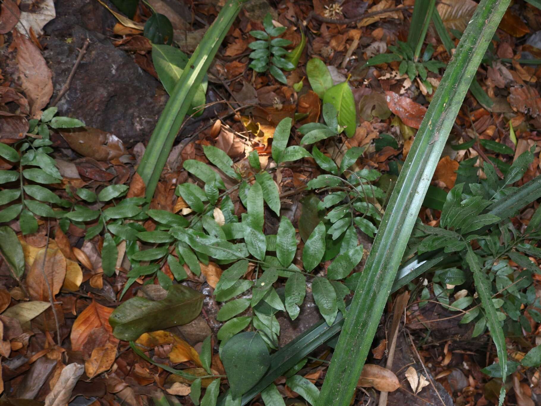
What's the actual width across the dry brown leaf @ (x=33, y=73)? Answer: 0.040 m
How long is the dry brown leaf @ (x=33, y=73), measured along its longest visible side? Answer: 0.102 m
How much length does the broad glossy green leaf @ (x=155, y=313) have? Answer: 0.118 m
